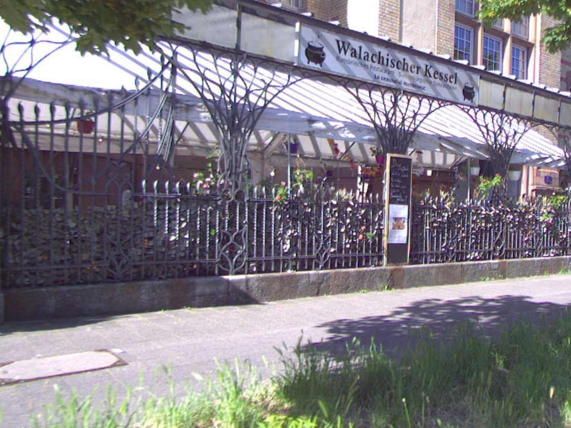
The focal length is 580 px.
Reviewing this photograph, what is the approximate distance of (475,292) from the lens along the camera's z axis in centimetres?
840

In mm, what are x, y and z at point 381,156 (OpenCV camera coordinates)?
(1517, -868, 8973)

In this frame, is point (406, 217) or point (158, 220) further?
point (406, 217)

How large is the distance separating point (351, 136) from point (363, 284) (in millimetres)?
2123

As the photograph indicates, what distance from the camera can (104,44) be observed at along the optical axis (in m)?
3.02

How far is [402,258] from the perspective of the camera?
8.92 meters

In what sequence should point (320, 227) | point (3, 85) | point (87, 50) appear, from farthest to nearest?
1. point (320, 227)
2. point (3, 85)
3. point (87, 50)

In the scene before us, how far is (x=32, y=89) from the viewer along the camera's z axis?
6143 millimetres

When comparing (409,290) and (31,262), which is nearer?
(31,262)

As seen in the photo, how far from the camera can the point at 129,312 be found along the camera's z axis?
6236 millimetres

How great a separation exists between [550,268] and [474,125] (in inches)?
129

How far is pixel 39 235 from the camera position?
20.3 feet

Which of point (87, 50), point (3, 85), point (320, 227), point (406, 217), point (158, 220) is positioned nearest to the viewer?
point (87, 50)

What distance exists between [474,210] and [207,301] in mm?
5571

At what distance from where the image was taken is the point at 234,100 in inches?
287

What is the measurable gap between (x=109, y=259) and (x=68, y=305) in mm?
664

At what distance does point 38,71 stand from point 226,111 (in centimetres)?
211

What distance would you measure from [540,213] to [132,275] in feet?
28.0

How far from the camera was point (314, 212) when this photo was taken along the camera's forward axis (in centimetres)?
806

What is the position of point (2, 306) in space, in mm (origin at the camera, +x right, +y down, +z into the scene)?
(-2612, 830, 5614)

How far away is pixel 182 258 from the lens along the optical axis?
695 cm

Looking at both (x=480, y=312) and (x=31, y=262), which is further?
(x=480, y=312)

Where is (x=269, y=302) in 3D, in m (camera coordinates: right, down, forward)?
(-0.18, 1.05, 7.08)
